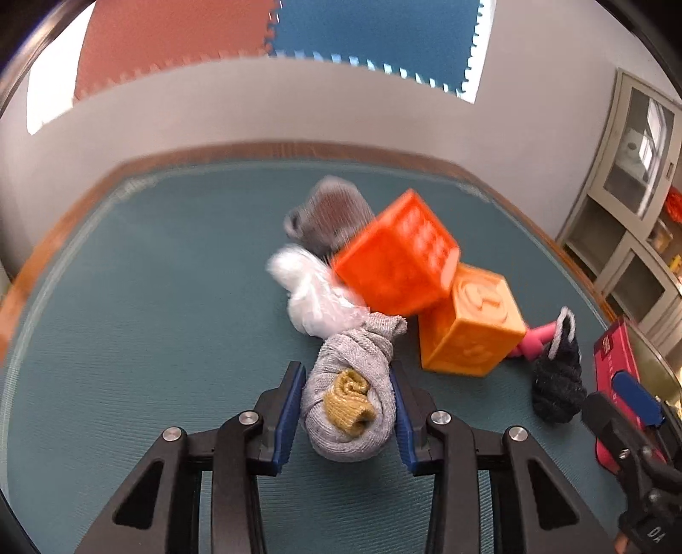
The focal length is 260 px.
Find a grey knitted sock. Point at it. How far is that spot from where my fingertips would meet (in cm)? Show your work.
Where the fingertips would meet: at (343, 366), depth ≈ 13.1 cm
Grey knitted sock: at (365, 349), depth ≈ 10.9 cm
Forward = object depth - fingertip depth = 10.9 - 13.1 = -2.2 cm
Right of the fingertips ≈ 1.0 cm
Down from the fingertips ≈ -1.3 cm
Straight-line distance = √(forward² + right² + down²) = √((-2.2)² + 1.0² + (-1.3)²) = 2.7 cm
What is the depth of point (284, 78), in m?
0.445
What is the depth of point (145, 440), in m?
0.099
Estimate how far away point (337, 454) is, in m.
0.087
